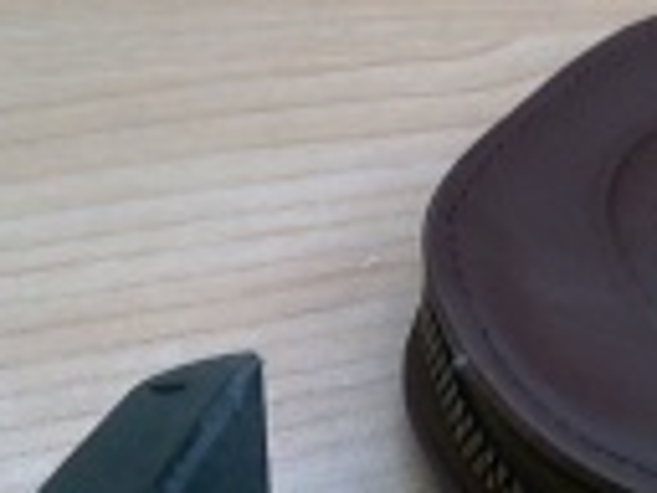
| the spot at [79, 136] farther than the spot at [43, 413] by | 38 mm |
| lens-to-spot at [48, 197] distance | 181 mm |
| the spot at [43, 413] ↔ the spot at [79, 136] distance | 55 mm |
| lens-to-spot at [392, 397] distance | 157 mm |
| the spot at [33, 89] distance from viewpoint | 198 mm |
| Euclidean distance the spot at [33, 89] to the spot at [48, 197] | 26 mm |
